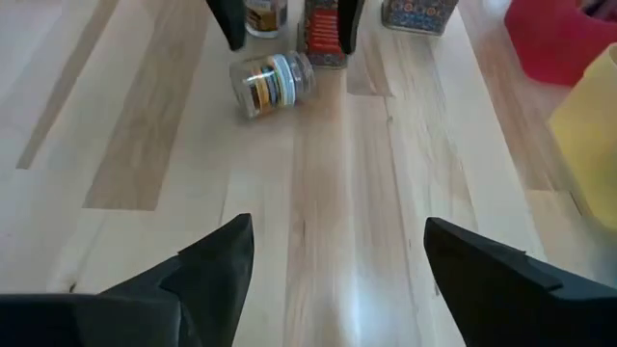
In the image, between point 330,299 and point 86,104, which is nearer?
point 330,299

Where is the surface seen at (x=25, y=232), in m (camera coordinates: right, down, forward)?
(-0.185, 0.036, 0.199)

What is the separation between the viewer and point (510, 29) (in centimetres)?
34.0

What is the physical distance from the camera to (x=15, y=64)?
0.274m

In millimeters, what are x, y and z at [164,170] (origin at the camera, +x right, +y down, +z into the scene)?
(-110, -5, 230)

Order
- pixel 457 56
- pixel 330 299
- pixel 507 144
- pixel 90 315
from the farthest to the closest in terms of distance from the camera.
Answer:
pixel 457 56, pixel 507 144, pixel 330 299, pixel 90 315

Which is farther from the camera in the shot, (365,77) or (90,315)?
(365,77)

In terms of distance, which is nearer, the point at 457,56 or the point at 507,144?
the point at 507,144

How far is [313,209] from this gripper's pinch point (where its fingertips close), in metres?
0.114

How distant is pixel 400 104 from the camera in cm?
28.5

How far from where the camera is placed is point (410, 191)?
238 mm

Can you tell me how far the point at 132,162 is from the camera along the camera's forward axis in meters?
0.232

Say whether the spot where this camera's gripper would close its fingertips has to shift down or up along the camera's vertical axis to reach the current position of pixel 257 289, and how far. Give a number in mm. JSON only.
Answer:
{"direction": "down", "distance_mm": 51}

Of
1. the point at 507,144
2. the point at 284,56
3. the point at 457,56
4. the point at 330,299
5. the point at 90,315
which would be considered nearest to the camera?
the point at 90,315

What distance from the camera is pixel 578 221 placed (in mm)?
236

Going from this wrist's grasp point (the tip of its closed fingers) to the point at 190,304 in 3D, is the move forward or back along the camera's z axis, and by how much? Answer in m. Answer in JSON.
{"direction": "back", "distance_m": 0.048}

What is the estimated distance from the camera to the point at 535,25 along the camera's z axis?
0.986 feet

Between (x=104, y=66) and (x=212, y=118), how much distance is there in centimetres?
12.0

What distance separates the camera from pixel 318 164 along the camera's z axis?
24.3 centimetres

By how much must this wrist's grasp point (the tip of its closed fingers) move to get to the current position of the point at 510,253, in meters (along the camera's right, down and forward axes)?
(0.038, 0.000, -0.033)

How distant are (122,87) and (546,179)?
14.43 inches

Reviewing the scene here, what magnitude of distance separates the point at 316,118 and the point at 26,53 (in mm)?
272

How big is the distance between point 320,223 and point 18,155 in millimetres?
228

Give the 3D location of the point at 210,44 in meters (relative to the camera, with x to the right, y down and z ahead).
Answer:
(-0.100, -0.130, 0.304)

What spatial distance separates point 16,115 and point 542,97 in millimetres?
466

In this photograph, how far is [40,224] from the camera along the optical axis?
0.203 m

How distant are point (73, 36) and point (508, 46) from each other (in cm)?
45.0
